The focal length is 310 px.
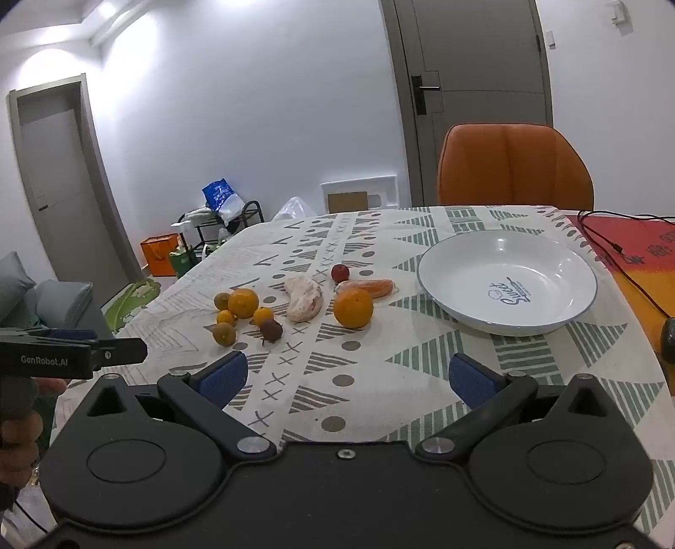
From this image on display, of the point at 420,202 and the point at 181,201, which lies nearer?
the point at 420,202

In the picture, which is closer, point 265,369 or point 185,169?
point 265,369

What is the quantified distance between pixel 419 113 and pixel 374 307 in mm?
1551

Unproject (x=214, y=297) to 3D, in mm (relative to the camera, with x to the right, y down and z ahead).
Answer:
(-177, 25, 398)

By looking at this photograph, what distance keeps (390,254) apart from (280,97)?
1.656 m

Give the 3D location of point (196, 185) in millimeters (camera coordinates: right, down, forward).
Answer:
(-1102, -686, 2061)

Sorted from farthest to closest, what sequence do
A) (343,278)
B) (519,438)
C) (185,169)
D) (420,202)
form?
(185,169)
(420,202)
(343,278)
(519,438)

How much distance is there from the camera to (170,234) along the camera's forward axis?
227.4 cm

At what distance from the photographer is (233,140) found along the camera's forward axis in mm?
1841

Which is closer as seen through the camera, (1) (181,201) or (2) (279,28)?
(2) (279,28)

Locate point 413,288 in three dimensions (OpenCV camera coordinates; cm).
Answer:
(8.0, 1.1, 37.2)

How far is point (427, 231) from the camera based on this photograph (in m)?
0.506

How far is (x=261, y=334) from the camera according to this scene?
33.1cm

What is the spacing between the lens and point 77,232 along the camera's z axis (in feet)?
6.082

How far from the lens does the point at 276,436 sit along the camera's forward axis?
223 millimetres

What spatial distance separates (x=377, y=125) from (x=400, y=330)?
160.4 centimetres

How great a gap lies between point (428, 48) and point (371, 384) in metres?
1.757

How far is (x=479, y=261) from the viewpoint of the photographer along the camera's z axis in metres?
0.380

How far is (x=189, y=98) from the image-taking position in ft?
5.662

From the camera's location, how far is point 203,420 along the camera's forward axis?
6.3 centimetres

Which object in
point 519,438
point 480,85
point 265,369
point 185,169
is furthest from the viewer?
point 185,169

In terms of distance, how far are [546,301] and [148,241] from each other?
9.109ft

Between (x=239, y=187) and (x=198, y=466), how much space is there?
2187mm
